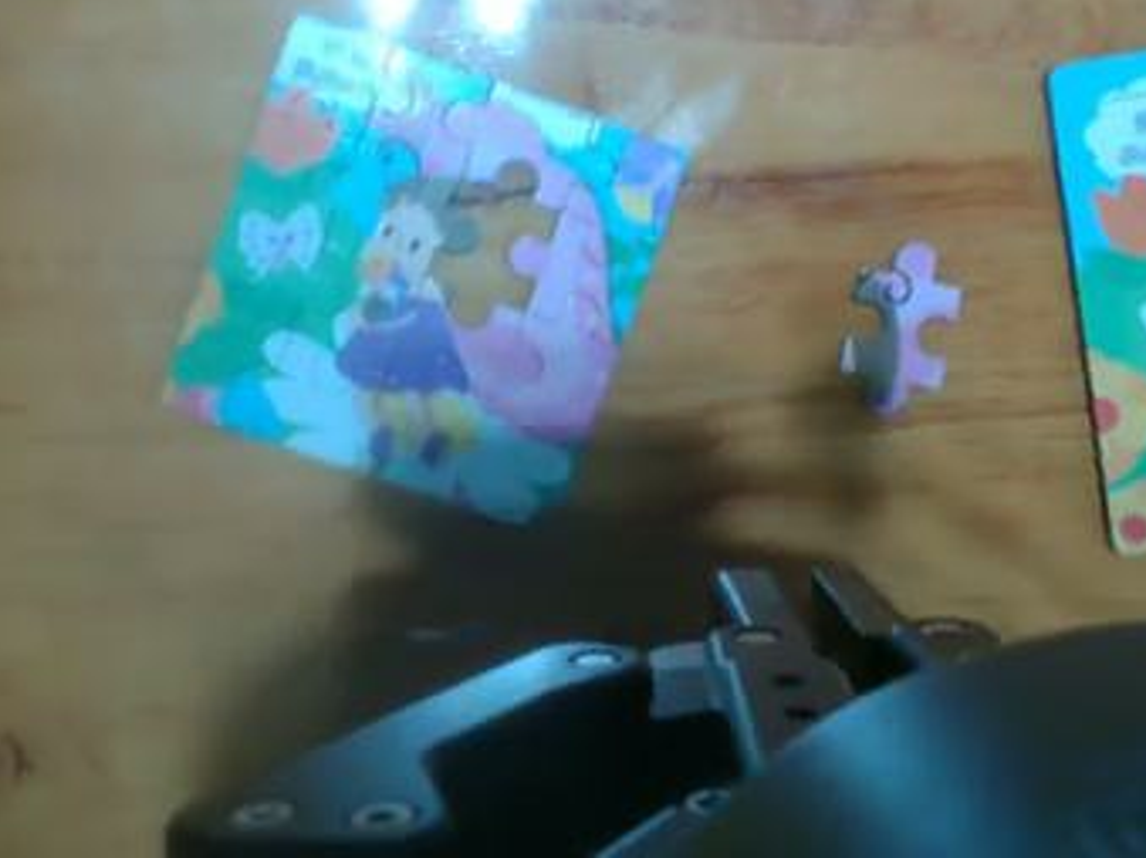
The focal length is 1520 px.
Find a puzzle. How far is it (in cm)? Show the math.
Position in the image: (451, 211)
Endpoints: (232, 208), (621, 345)
Apparent span = sqrt((621 - 232)^2 + (345 - 208)^2) = 412 px
Actual span ≈ 11.9 cm
Distance = focal length * actual span / apparent span = 1520 * 11.9 / 412 = 43.9 cm
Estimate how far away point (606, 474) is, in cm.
45.1
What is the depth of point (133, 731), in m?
0.449
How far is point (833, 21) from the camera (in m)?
0.447
